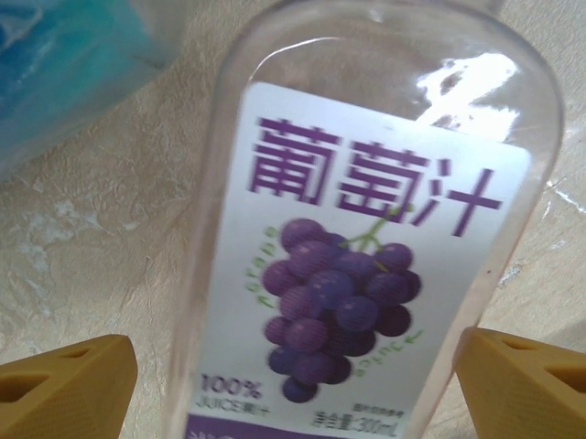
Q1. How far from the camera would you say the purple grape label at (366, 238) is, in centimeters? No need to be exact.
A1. 7 cm

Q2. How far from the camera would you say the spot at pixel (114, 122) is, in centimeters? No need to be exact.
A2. 10 cm

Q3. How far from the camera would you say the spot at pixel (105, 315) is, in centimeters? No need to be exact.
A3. 12 cm

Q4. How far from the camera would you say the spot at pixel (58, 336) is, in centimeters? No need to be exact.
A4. 13 cm

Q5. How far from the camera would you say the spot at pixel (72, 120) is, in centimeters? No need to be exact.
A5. 10 cm

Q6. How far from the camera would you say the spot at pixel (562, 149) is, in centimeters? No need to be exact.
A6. 10 cm

